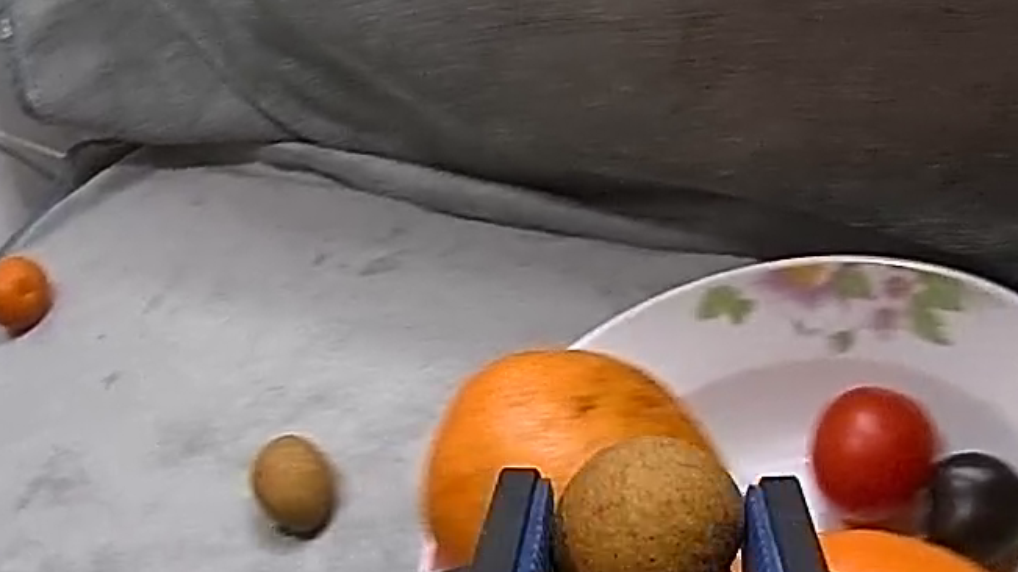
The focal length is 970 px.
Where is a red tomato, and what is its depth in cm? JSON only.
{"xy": [876, 446], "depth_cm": 21.9}
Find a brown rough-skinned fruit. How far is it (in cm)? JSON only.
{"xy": [646, 547], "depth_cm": 11.0}
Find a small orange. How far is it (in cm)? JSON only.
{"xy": [16, 289], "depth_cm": 40.6}
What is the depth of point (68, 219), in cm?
47.5
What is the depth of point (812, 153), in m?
0.27
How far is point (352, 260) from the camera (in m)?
0.37
